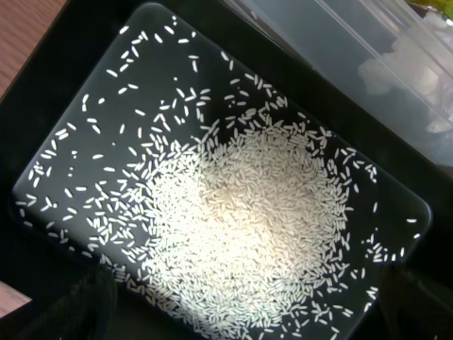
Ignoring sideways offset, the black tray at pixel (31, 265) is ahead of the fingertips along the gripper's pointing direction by 6.4 cm.
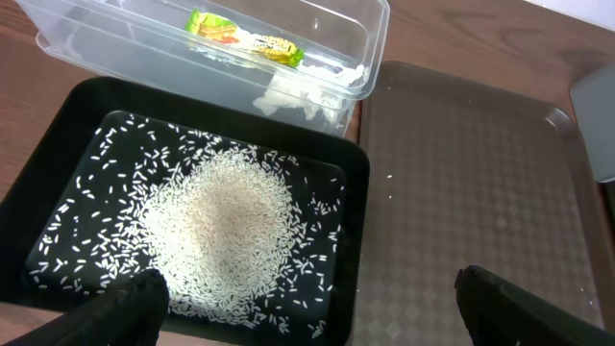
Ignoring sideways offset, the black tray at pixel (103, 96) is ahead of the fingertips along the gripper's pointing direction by 21.5 cm.
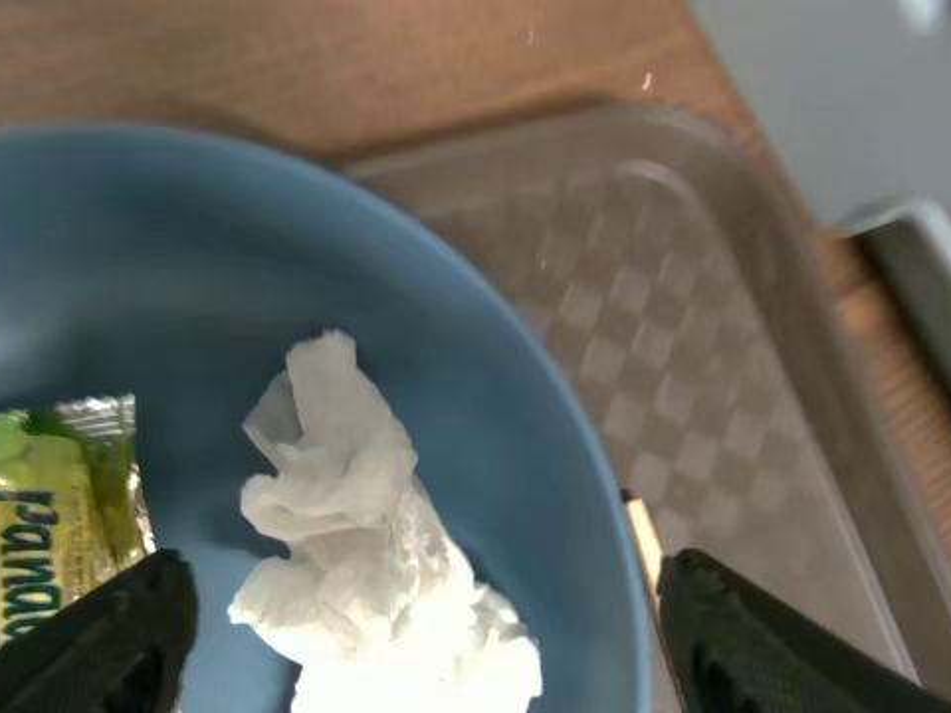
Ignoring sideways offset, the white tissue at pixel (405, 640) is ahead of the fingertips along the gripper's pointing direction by 2.4 cm.
